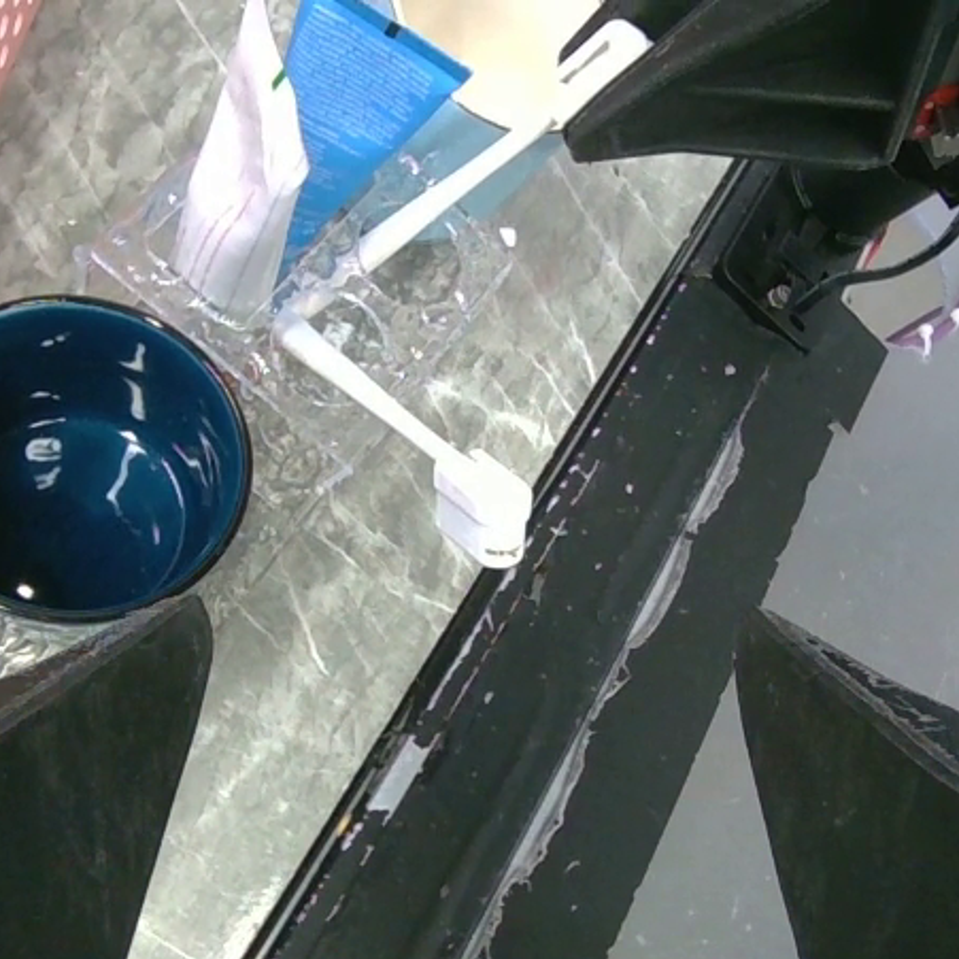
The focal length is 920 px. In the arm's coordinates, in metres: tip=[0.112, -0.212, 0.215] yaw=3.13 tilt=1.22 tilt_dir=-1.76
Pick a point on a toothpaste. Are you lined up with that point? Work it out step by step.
Toothpaste: at (373, 75)
Going straight down, the gripper lands at: (237, 713)
Offset right in the image ≈ -0.005 m (measured parallel to the ground, though from here the point appears right of the landing spot)
Offset up in the image ≈ 0.159 m
Image right, in the arm's axes = (cos(yaw), sin(yaw)) = (cos(3.13), sin(3.13)) = (-1.000, 0.012)
Image up, in the arm's axes = (-sin(yaw), cos(yaw)) = (-0.012, -1.000)
Move = offset right × image right + offset up × image up = -0.005 × (-1.000, 0.012) + 0.159 × (-0.012, -1.000) = (0.003, -0.159) m
Target = tip + move = (0.112, -0.212) + (0.003, -0.159) = (0.115, -0.371) m
Length of the move = √(0.003² + (-0.159)²) = 0.159 m
Lined up (within 0.02 m)? 0.159 ≥ 0.02, so no
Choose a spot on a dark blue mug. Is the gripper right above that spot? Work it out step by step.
Dark blue mug: at (66, 441)
Going straight down, the gripper lands at: (237, 713)
Offset right in the image ≈ -0.068 m
Offset up in the image ≈ 0.083 m
Image right, in the arm's axes = (cos(yaw), sin(yaw)) = (cos(3.13), sin(3.13)) = (-1.000, 0.012)
Image up, in the arm's axes = (-sin(yaw), cos(yaw)) = (-0.012, -1.000)
Move = offset right × image right + offset up × image up = -0.068 × (-1.000, 0.012) + 0.083 × (-0.012, -1.000) = (0.067, -0.084) m
Target = tip + move = (0.112, -0.212) + (0.067, -0.084) = (0.179, -0.296) m
Length of the move = √(0.067² + (-0.084)²) = 0.107 m
Lined up (within 0.02 m)? 0.107 ≥ 0.02, so no
